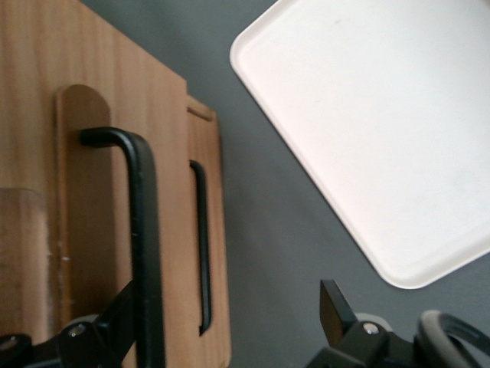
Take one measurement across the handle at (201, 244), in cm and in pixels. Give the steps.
True size ≈ 16.0 cm
Edge pixels: (197, 161), (206, 329)
Apparent size = √((206 - 197)² + (329 - 161)²) = 168 px
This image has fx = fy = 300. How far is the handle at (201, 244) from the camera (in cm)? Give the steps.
Distance from the camera = focal length · true size / apparent size = 300 · 16.0 / 168 = 28.6 cm
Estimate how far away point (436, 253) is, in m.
0.336
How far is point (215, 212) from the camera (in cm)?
39.1
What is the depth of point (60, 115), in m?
0.142
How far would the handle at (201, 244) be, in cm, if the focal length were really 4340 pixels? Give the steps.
Distance from the camera = focal length · true size / apparent size = 4340 · 16.0 / 168 = 413.3 cm
